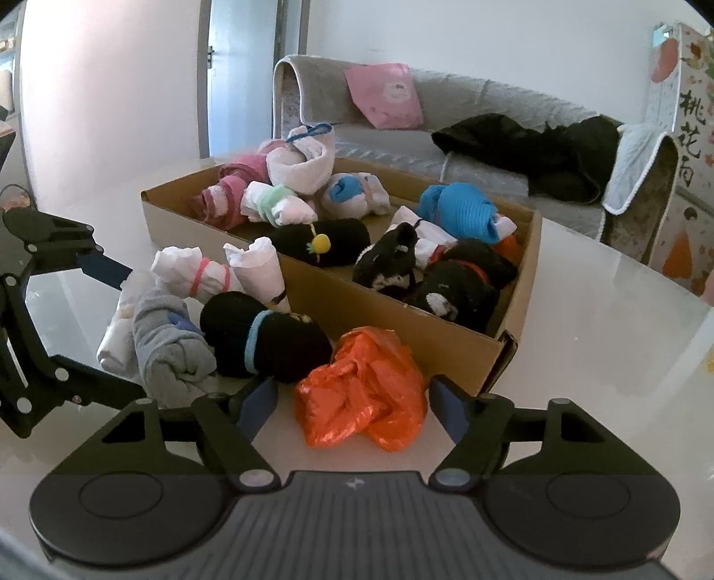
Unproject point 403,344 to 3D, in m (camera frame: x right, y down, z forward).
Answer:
(0.022, 0.019, 0.152)

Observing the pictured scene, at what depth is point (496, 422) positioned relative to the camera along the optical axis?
76 millimetres

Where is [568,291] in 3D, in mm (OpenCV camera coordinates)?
(193, -11, 256)

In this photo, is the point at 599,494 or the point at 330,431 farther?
the point at 330,431

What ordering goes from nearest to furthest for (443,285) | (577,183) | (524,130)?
(443,285), (577,183), (524,130)

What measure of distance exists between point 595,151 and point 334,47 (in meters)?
1.569

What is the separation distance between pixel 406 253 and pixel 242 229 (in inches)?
6.06

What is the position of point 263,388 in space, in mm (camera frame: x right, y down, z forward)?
(-32, 29, 107)

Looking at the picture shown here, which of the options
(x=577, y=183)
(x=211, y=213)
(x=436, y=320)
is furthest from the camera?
(x=577, y=183)

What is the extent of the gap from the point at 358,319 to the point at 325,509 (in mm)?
116

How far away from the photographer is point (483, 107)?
1.265 m

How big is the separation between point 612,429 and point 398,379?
0.146 m

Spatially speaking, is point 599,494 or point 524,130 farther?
point 524,130

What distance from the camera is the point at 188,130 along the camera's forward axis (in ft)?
4.100

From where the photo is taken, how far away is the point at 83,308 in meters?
0.191

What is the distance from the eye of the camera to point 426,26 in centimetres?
125.2

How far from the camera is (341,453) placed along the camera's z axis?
5.23 inches

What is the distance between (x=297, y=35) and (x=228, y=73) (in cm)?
59.8

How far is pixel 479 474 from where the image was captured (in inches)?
2.21

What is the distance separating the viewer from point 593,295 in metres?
0.256

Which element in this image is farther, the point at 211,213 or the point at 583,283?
the point at 583,283

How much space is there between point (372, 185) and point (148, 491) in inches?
11.34

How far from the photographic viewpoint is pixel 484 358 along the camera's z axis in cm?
13.3
